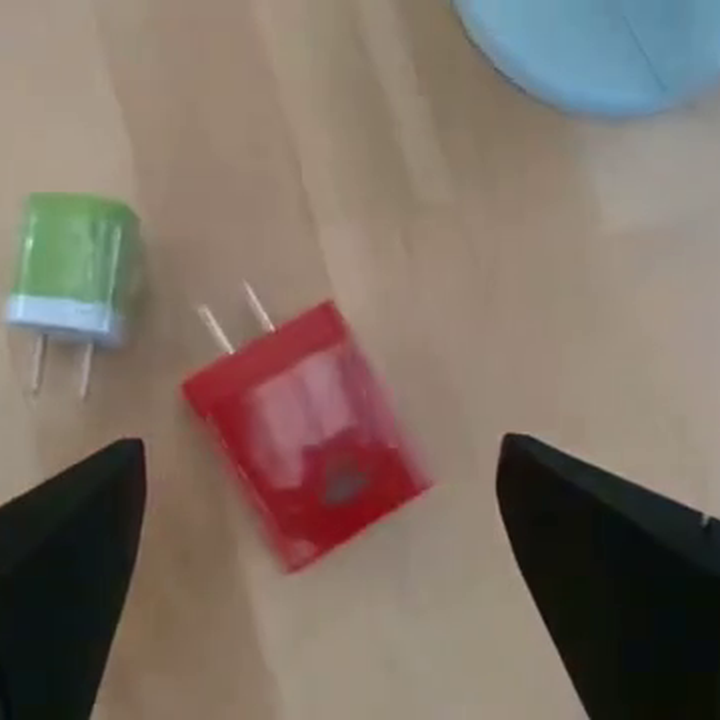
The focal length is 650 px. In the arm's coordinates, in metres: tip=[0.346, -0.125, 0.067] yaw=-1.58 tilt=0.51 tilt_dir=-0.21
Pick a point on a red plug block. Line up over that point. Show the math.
Red plug block: at (307, 433)
Spot straight below the gripper: (283, 459)
Gap right in the image ~ 0.006 m
Gap up in the image ~ 0.007 m
Image right, in the arm's axes = (cos(yaw), sin(yaw)) = (cos(-1.58), sin(-1.58)) = (-0.009, -1.000)
Image up, in the arm's axes = (-sin(yaw), cos(yaw)) = (1.000, -0.009)
Move = gap right * image right + gap up * image up = 0.006 * (-0.009, -1.000) + 0.007 * (1.000, -0.009) = (0.007, -0.006) m
Target = tip + move = (0.346, -0.125) + (0.007, -0.006) = (0.353, -0.131) m
Length of the move = sqrt(0.007**2 + (-0.006)**2) = 0.009 m
Lined up already (within 0.02 m)? 0.009 < 0.02, so yes
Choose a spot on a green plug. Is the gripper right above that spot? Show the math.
Green plug: at (73, 271)
Spot straight below the gripper: (283, 459)
Gap right in the image ~ -0.052 m
Gap up in the image ~ 0.046 m
Image right, in the arm's axes = (cos(yaw), sin(yaw)) = (cos(-1.58), sin(-1.58)) = (-0.009, -1.000)
Image up, in the arm's axes = (-sin(yaw), cos(yaw)) = (1.000, -0.009)
Move = gap right * image right + gap up * image up = -0.052 * (-0.009, -1.000) + 0.046 * (1.000, -0.009) = (0.046, 0.052) m
Target = tip + move = (0.346, -0.125) + (0.046, 0.052) = (0.392, -0.073) m
Length of the move = sqrt(0.046**2 + 0.052**2) = 0.069 m
Lined up (within 0.02 m)? 0.069 >= 0.02, so no
